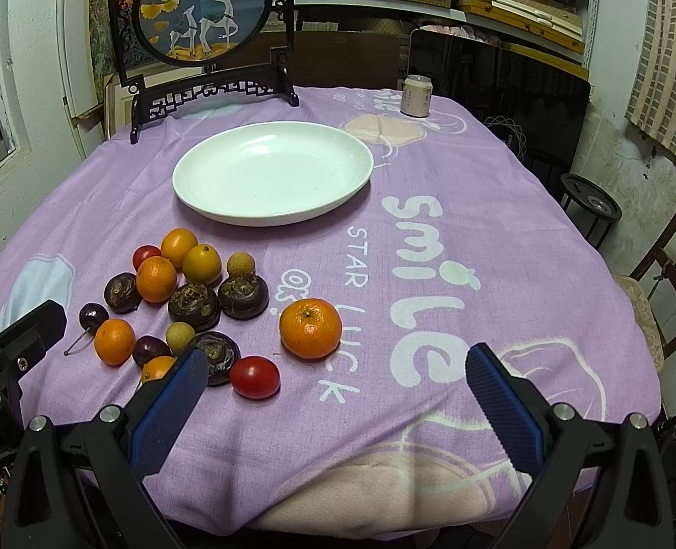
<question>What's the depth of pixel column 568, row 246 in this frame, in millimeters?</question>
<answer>approximately 313mm</answer>
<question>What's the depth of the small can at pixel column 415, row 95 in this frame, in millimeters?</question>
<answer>approximately 567mm</answer>
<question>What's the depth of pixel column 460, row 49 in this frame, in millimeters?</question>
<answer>approximately 963mm</answer>
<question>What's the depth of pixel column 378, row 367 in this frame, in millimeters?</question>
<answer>approximately 219mm</answer>
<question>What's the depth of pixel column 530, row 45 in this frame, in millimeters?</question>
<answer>approximately 980mm</answer>
